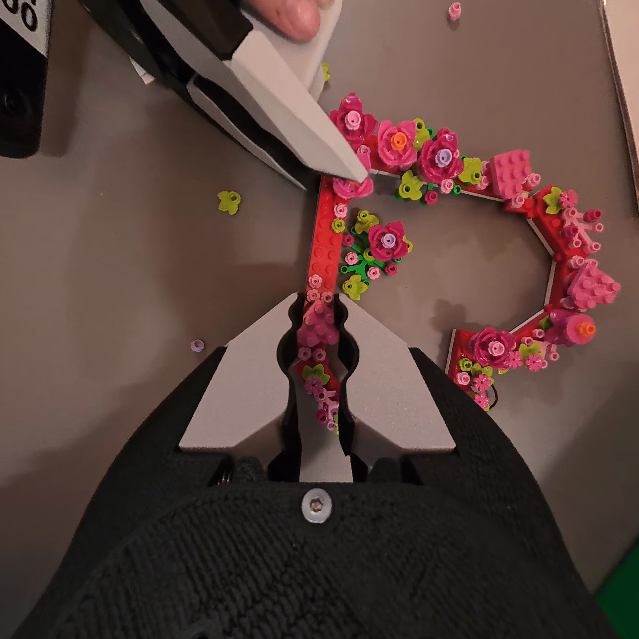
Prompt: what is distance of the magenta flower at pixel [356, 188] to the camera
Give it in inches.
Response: Somewhere near 5.3 in.

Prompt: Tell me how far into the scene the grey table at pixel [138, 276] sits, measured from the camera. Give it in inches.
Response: 6.7 in, roughly.

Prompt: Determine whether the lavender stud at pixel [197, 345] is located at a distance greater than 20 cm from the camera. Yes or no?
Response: No

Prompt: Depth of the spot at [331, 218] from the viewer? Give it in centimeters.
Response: Around 14.8 cm.

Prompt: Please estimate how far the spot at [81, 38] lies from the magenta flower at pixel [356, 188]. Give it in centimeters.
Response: That's roughly 20.4 cm.

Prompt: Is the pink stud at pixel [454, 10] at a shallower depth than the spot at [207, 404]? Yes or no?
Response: No

